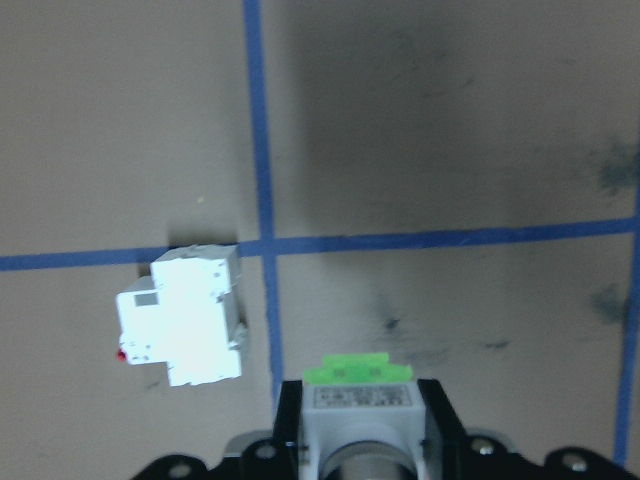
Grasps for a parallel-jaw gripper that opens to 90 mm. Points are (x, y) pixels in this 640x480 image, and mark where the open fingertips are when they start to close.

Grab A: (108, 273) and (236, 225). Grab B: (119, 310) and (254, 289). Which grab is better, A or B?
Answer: B

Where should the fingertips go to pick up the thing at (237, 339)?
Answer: [[118, 314], [251, 302]]

